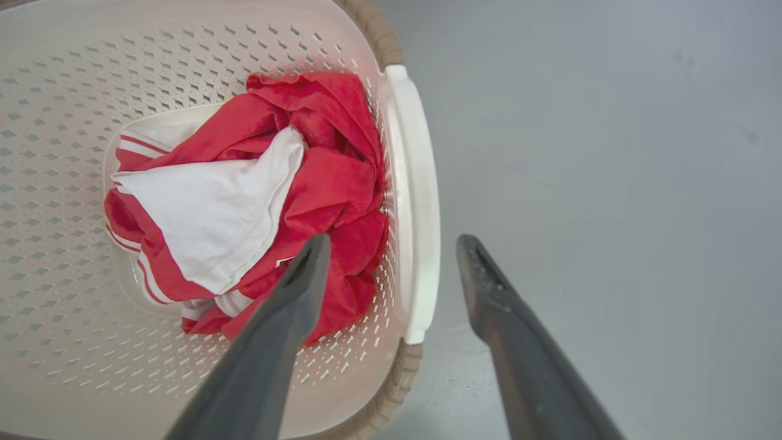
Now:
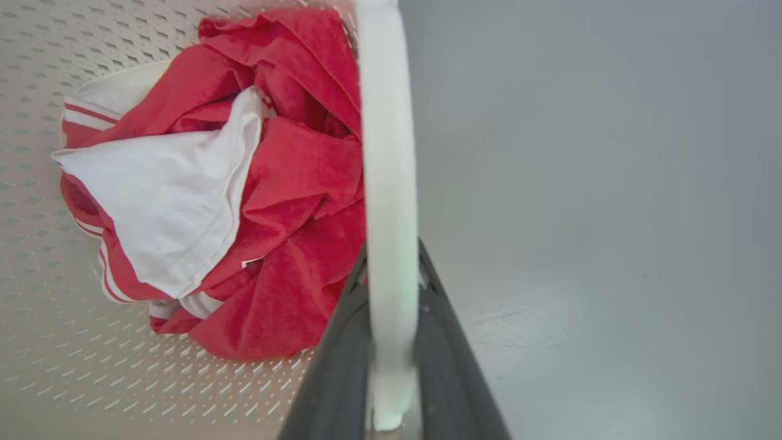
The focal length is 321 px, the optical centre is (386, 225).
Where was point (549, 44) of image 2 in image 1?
[489, 115]
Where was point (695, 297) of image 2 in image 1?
[614, 316]
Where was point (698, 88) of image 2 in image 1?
[602, 150]
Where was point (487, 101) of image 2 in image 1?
[443, 155]
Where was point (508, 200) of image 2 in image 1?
[460, 232]
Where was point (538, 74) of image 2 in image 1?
[481, 137]
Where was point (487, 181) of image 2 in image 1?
[443, 217]
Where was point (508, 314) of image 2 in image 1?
[462, 329]
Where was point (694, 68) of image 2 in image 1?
[599, 135]
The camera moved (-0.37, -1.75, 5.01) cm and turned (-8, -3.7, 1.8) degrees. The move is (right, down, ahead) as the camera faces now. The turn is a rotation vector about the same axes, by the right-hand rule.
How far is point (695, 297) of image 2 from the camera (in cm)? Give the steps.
Same point in image 1: (614, 316)
Lens distortion: too large to triangulate
Depth by eye: about 22.8 cm
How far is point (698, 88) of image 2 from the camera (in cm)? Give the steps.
Same point in image 1: (602, 150)
Lens distortion: too large to triangulate
Depth by eye: about 20.6 cm
